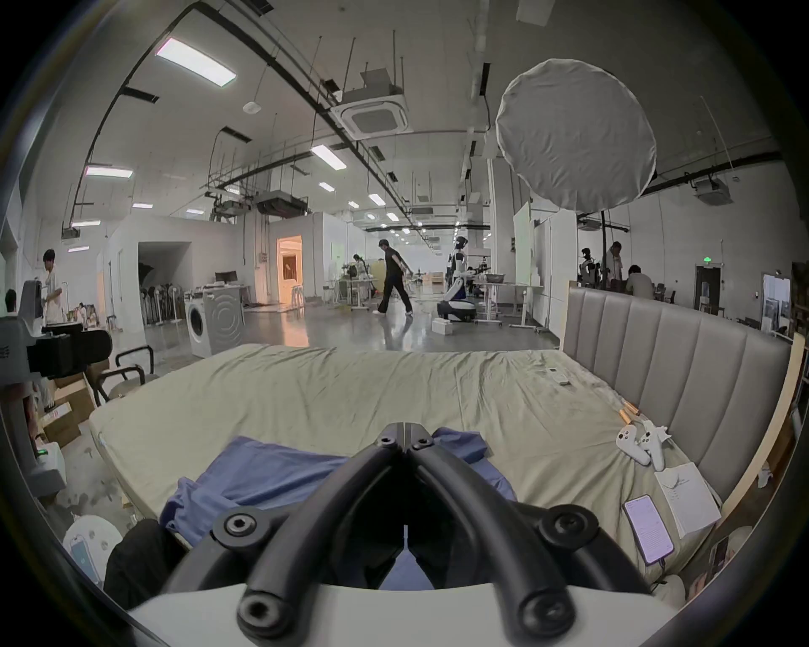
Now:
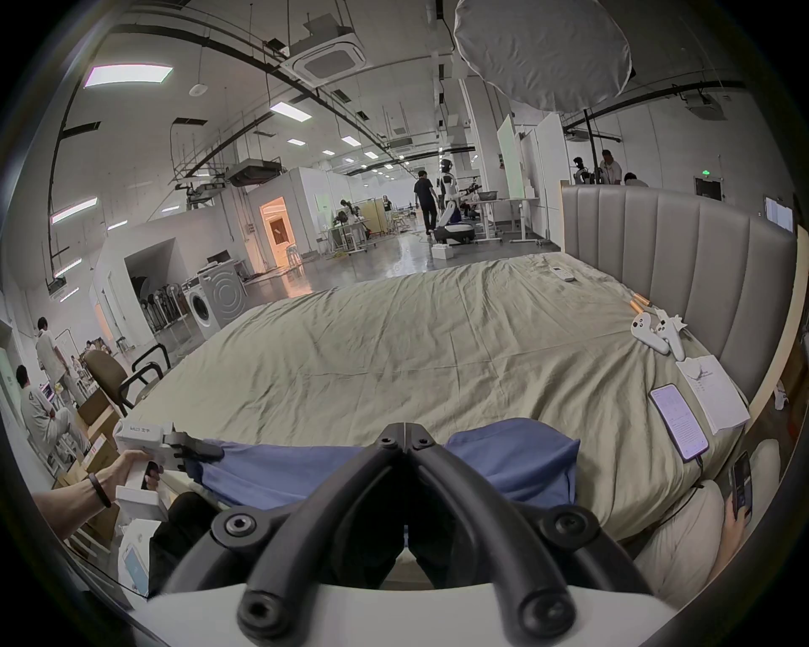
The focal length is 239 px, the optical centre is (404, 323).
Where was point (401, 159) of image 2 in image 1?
[419, 226]
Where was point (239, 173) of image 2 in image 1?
[266, 201]
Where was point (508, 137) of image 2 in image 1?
[524, 222]
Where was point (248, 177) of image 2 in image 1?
[274, 208]
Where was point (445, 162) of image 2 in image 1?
[460, 239]
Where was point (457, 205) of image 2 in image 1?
[464, 282]
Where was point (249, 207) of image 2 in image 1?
[267, 237]
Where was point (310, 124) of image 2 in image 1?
[343, 173]
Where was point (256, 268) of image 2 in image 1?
[259, 297]
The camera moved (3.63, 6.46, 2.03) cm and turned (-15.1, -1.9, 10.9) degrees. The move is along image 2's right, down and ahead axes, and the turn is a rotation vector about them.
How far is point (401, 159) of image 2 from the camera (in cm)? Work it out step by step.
Same point in image 1: (419, 226)
Lens distortion: too large to triangulate
Depth by eye: about 631.4 cm
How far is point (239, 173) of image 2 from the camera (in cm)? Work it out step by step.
Same point in image 1: (266, 201)
Lens distortion: too large to triangulate
Depth by eye: about 473.7 cm
